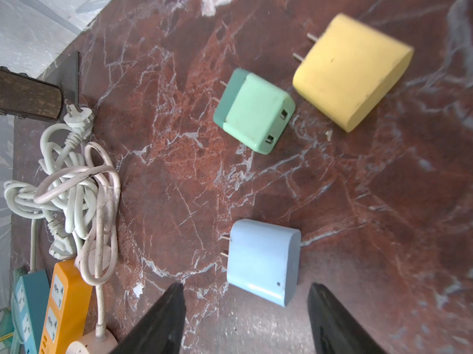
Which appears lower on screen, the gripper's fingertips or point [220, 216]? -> In the 2D image, the gripper's fingertips appear lower than point [220, 216].
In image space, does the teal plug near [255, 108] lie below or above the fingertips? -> The teal plug near [255, 108] appears above the fingertips in the photo.
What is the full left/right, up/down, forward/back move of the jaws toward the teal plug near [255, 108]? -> I'd say 0.2 inches right, 2.7 inches up and 3.0 inches forward.
